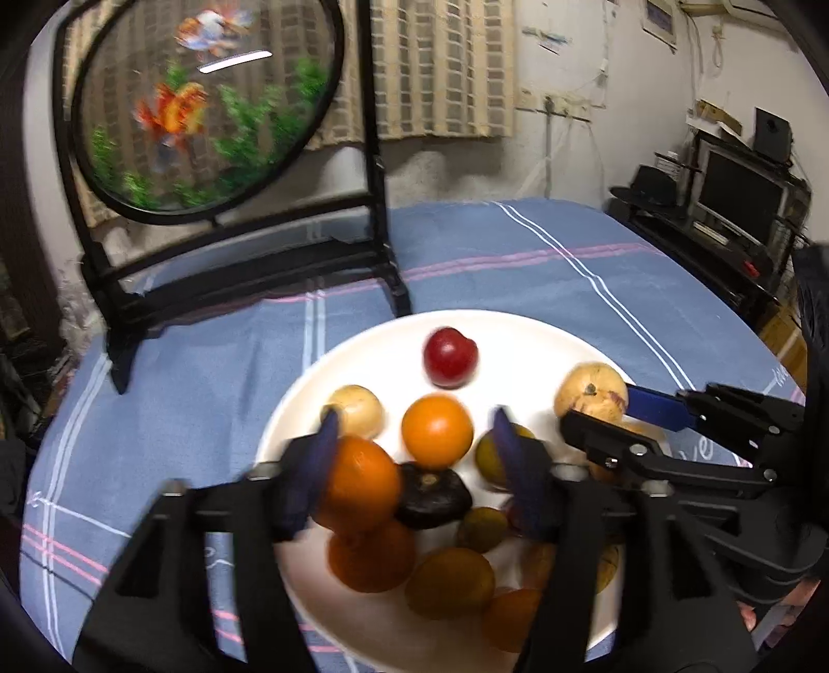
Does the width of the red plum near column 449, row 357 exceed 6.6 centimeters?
No.
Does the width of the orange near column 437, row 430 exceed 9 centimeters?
No.
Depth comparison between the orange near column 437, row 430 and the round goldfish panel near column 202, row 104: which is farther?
The round goldfish panel.
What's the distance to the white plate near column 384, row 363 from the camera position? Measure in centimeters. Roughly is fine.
24 centimeters.
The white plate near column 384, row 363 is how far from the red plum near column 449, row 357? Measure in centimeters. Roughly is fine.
5 centimeters.
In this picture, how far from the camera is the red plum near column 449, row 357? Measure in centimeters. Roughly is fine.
22 centimeters.
